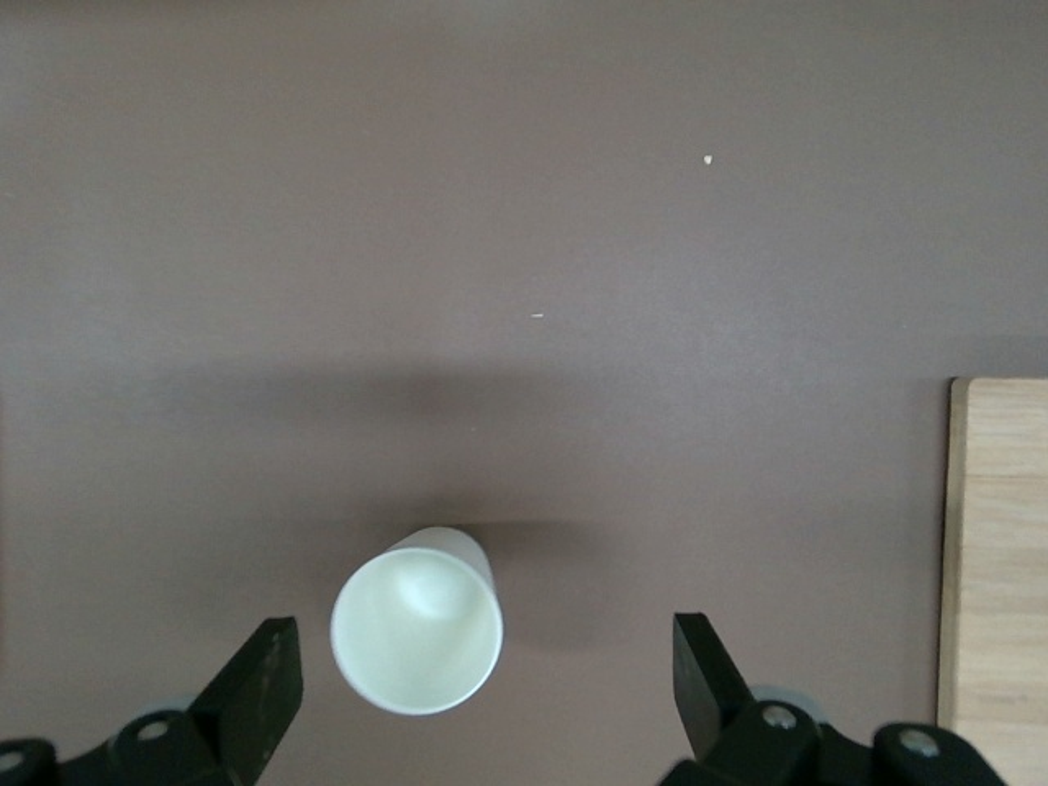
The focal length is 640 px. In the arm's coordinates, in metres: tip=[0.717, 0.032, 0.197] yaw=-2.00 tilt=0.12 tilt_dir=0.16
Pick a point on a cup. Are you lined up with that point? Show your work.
Cup: pixel (416, 618)
Where the gripper would land: (528, 494)
Error right in the picture ≈ -0.063 m
Error up in the picture ≈ -0.069 m
Picture right, in the arm's axes = (cos(yaw), sin(yaw)) = (cos(-2.00), sin(-2.00)) = (-0.416, -0.909)
Picture up, in the arm's axes = (-sin(yaw), cos(yaw)) = (0.909, -0.416)
Move = error right * picture right + error up * picture up = -0.063 * (-0.416, -0.909) + (-0.069) * (0.909, -0.416) = (-0.037, 0.086) m
New position = tip + move = (0.717, 0.032) + (-0.037, 0.086) = (0.680, 0.118) m
Distance to move = sqrt((-0.037)^2 + 0.086^2) = 0.094 m
Lined up (within 0.02 m)? 0.094 >= 0.02, so no
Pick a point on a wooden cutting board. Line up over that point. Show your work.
Wooden cutting board: pixel (994, 547)
Where the gripper would land: (528, 494)
Error right in the picture ≈ 0.248 m
Error up in the picture ≈ -0.026 m
Picture right, in the arm's axes = (cos(yaw), sin(yaw)) = (cos(-2.00), sin(-2.00)) = (-0.416, -0.909)
Picture up, in the arm's axes = (-sin(yaw), cos(yaw)) = (0.909, -0.416)
Move = error right * picture right + error up * picture up = 0.248 * (-0.416, -0.909) + (-0.026) * (0.909, -0.416) = (-0.127, -0.215) m
New position = tip + move = (0.717, 0.032) + (-0.127, -0.215) = (0.590, -0.183) m
Distance to move = sqrt((-0.127)^2 + (-0.215)^2) = 0.250 m
Already lined up (within 0.02 m)? 0.250 >= 0.02, so no
